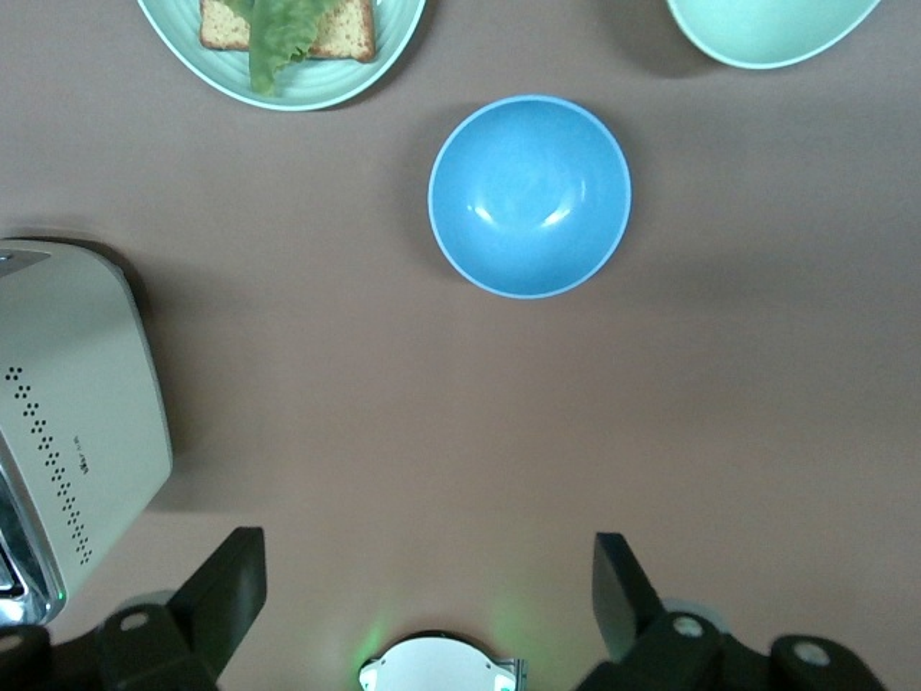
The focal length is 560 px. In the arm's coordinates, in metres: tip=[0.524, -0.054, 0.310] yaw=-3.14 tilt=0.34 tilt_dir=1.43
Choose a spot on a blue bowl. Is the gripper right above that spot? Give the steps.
Blue bowl: pixel (528, 186)
Spot straight below the gripper: (470, 268)
Error right in the image ≈ 0.044 m
Error up in the image ≈ 0.066 m
Image right, in the arm's axes = (cos(yaw), sin(yaw)) = (cos(-3.14), sin(-3.14)) = (-1.000, -0.002)
Image up, in the arm's axes = (-sin(yaw), cos(yaw)) = (0.002, -1.000)
Move = error right * image right + error up * image up = 0.044 * (-1.000, -0.002) + 0.066 * (0.002, -1.000) = (-0.044, -0.066) m
Target = tip + move = (0.524, -0.054) + (-0.044, -0.066) = (0.480, -0.120) m
Length of the move = sqrt((-0.044)^2 + (-0.066)^2) = 0.079 m
Lined up (within 0.02 m)? 0.079 >= 0.02, so no
